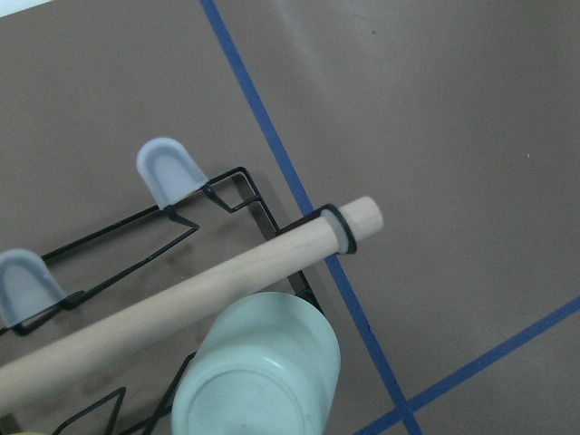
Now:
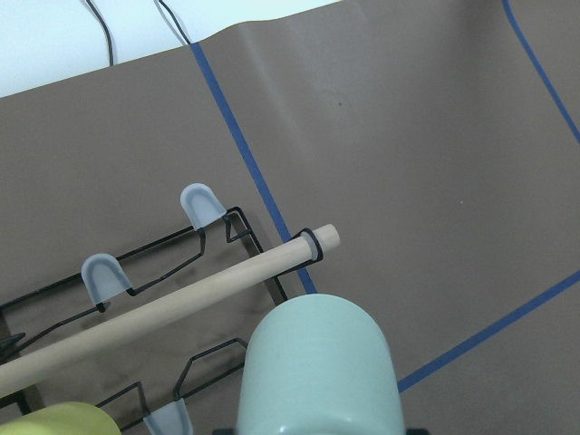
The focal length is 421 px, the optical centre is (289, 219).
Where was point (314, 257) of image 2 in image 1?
[343, 249]
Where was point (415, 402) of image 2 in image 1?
[463, 406]
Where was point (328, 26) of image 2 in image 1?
out of view
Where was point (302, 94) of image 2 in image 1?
[324, 20]
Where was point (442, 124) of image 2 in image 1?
[505, 57]
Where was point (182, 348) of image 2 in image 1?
[177, 343]
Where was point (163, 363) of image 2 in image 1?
[154, 362]
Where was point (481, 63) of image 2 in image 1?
out of view
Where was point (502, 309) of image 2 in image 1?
[574, 291]
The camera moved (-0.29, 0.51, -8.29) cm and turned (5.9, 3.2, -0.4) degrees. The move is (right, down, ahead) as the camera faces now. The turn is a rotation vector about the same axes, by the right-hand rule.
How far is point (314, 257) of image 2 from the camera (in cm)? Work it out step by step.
Same point in image 1: (343, 249)
Lens distortion: small
Without the rotation = (343, 249) rotated by (-5.9, -3.2, 0.4) degrees = (319, 293)
Disparity in y = 293 − 257 = 36 px
Pixels from centre = 293 − 219 = 74 px
Depth = (focal length × move down − pixels from centre × move ahead) ÷ disparity = (421 × 0.51 − 74 × (-8.29)) ÷ 36 = (214.71 − (-613.46)) ÷ 36 = 828.17 ÷ 36 = 23.0 cm
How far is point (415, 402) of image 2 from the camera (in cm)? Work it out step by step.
Same point in image 1: (463, 406)
Lens distortion: small
Without the rotation = (463, 406) rotated by (-5.9, -3.2, 0.4) degrees = (443, 457)
Disparity in y = 457 − 402 = 55 px
Pixels from centre = 457 − 219 = 238 px
Depth = (focal length × move down − pixels from centre × move ahead) ÷ disparity = (421 × 0.51 − 238 × (-8.29)) ÷ 55 = (214.71 − (-1973.02)) ÷ 55 = 2187.73 ÷ 55 = 39.8 cm
